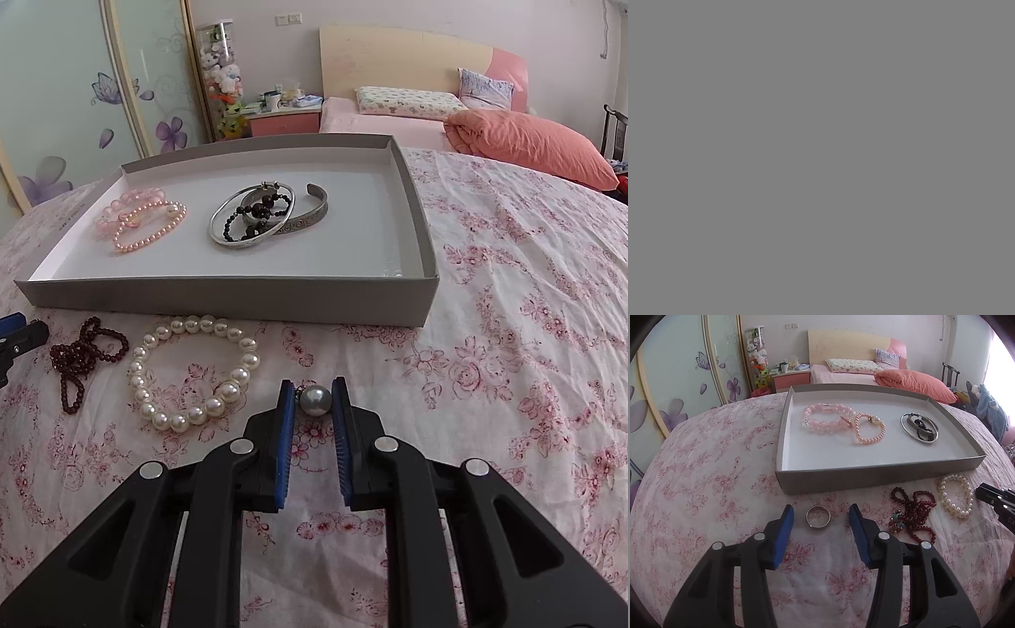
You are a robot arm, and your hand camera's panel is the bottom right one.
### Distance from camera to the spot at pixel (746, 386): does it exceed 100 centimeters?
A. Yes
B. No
A

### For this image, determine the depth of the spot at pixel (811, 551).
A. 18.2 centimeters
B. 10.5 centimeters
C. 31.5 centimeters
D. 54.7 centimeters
B

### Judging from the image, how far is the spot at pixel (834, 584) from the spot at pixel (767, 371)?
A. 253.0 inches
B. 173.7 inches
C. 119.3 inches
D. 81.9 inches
D

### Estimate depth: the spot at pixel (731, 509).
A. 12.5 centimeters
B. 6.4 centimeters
A

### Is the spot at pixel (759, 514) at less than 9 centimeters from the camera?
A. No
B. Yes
A

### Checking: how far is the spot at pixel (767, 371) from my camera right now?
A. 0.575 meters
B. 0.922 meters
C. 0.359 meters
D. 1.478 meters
D

